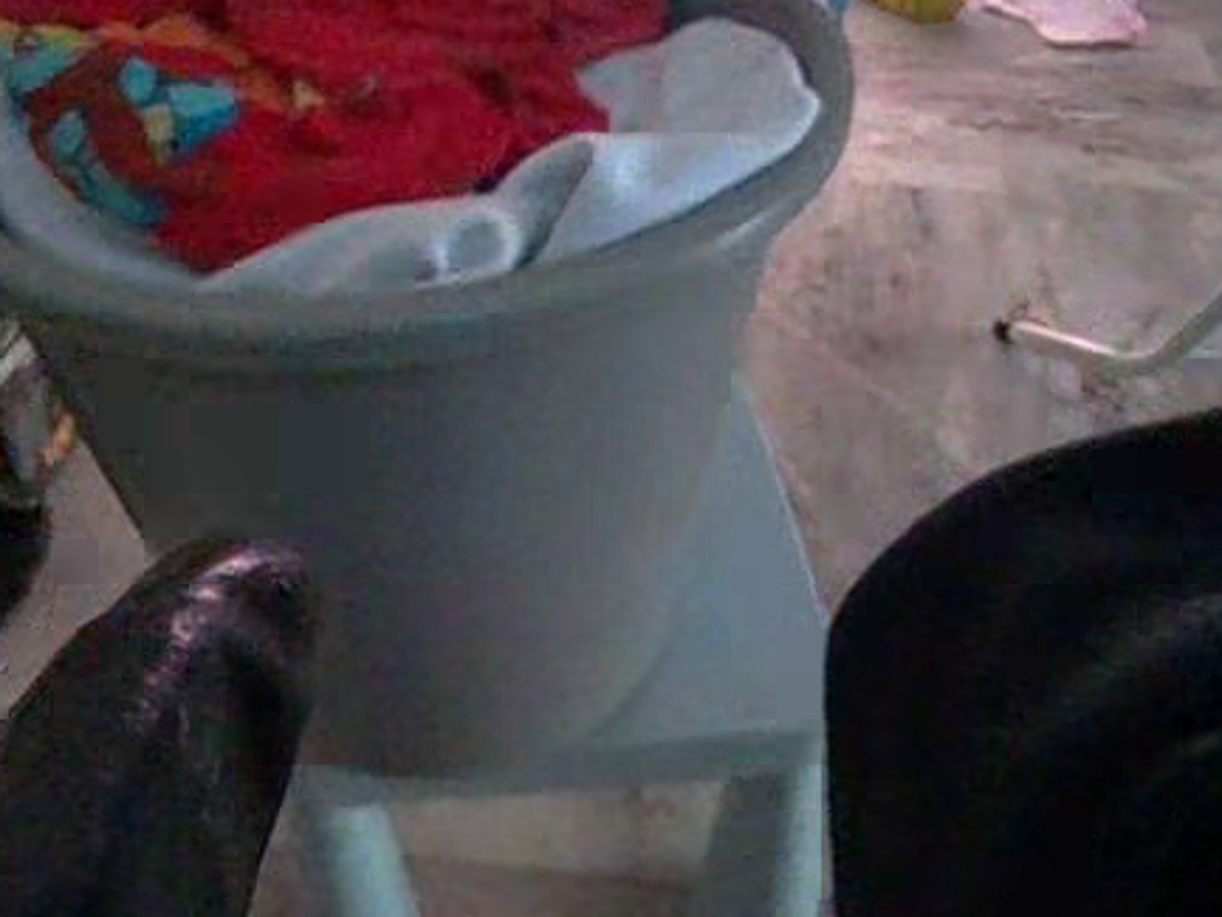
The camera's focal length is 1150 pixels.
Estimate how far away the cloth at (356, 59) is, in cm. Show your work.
True span: about 20.8 cm
Opposite edges: (4, 78), (638, 44)
Span in the image = sqrt((638 - 4)^2 + (78 - 44)^2) = 635 px
Distance = focal length * true span / span in the image = 1150 * 20.8 / 635 = 37.7 cm
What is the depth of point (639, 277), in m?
0.29
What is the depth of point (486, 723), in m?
0.48
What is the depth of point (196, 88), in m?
0.31
